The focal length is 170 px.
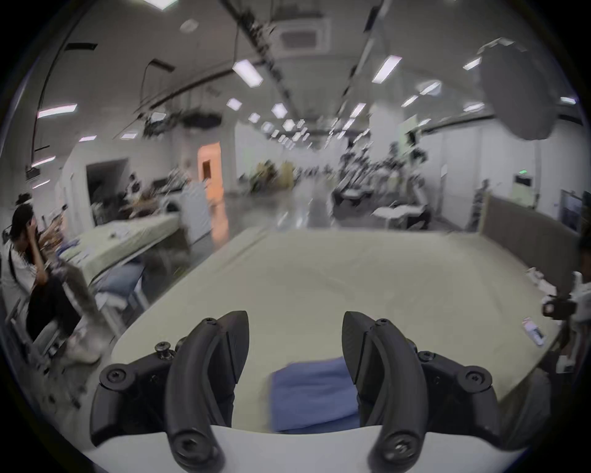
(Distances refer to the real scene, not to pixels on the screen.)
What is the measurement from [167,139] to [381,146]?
861.0cm

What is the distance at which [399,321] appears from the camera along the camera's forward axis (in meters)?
0.423

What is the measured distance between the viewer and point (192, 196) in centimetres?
219.3

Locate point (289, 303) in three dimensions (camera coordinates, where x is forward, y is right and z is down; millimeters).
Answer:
(548, -21, 216)

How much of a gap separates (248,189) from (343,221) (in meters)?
5.364

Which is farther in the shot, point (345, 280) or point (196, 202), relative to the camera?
point (196, 202)

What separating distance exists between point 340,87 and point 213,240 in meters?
8.370

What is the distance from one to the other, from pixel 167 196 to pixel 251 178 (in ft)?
18.405

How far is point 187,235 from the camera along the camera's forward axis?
65.53 inches

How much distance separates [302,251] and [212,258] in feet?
1.579

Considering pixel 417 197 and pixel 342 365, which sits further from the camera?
pixel 417 197

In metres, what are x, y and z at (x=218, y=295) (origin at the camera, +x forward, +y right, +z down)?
(0.582, -0.283, 0.215)

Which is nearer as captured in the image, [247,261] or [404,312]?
[404,312]

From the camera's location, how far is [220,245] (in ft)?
7.524

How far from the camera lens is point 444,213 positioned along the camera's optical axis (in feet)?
8.777

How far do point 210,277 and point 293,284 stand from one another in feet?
1.211

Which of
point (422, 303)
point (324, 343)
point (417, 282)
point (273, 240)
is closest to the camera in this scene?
point (324, 343)

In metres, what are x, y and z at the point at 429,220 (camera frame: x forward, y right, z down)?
(2.254, 2.131, -0.267)

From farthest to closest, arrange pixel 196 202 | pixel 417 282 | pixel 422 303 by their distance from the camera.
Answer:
pixel 196 202, pixel 417 282, pixel 422 303

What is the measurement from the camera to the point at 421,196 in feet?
7.548

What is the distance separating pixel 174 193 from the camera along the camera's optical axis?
2.082m

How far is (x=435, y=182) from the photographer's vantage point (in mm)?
2905

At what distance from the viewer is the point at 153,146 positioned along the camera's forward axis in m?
4.838
